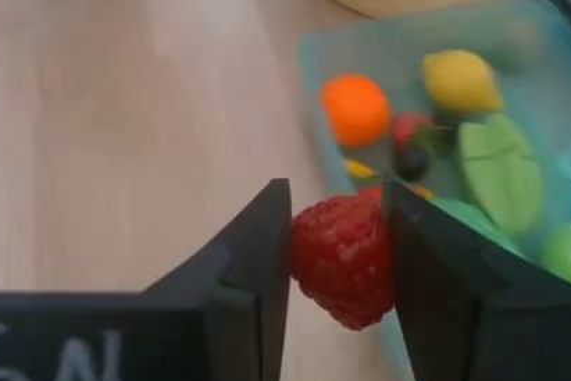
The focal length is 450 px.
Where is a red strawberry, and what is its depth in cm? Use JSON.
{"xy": [339, 241], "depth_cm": 9.2}
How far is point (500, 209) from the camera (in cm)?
27.6
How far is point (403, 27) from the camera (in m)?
0.319
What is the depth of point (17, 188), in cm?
30.7
